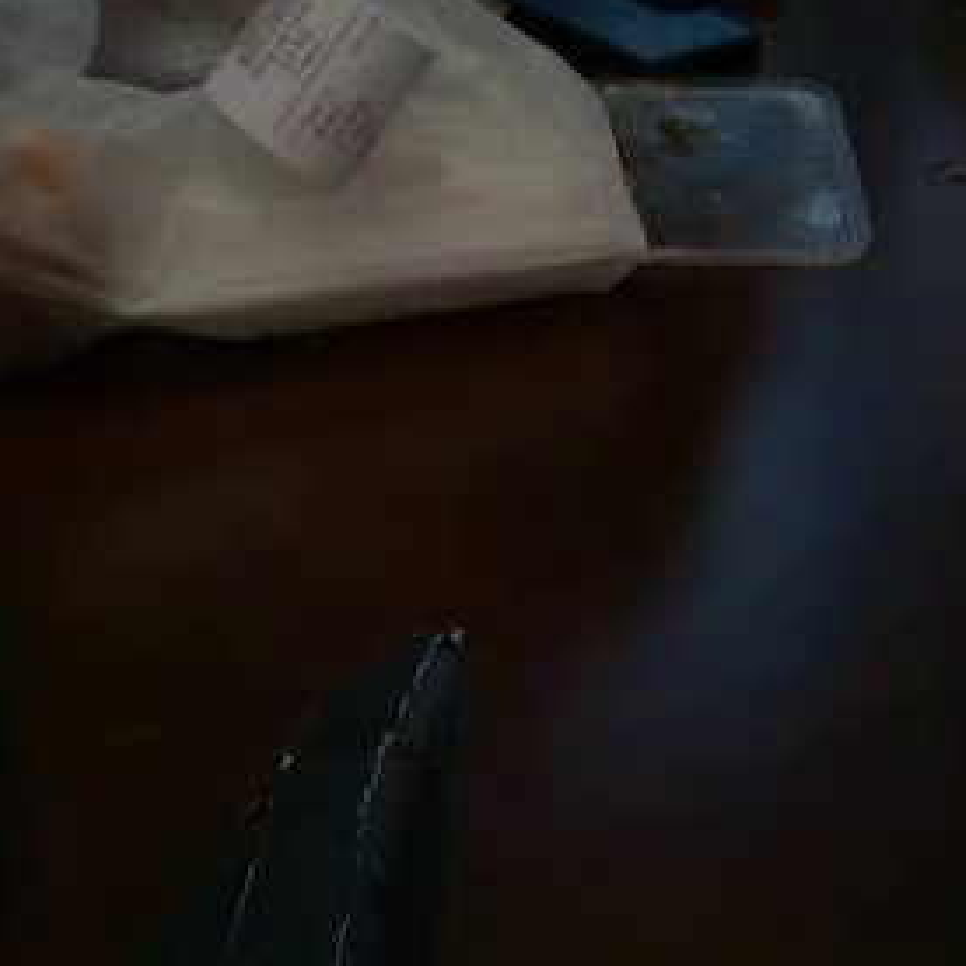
Q1. Find the true width of the white paper receipt. (Unit: centimetres) Round it.
A1. 5

Q2. From where this photo was taken, how far away is the white paper receipt? (Unit: centimetres) Round it.
A2. 42

